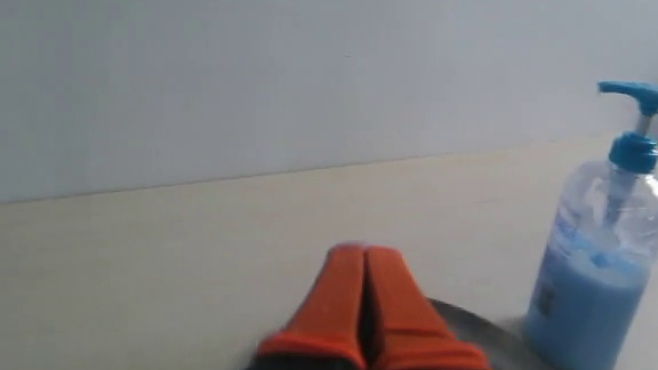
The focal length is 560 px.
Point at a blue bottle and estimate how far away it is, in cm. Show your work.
Position in the image: (615, 212)
Opposite edges: (562, 369), (657, 86)
Span in pixels = √((657 − 562)² + (369 − 86)²) = 299 px
Actual span ≈ 25.3 cm
Distance = focal length × actual span ÷ span in pixels = 560 × 25.3 ÷ 299 = 47.4 cm
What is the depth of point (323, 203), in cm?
68.3
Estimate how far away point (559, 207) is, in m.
0.480
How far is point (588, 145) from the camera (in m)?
0.978
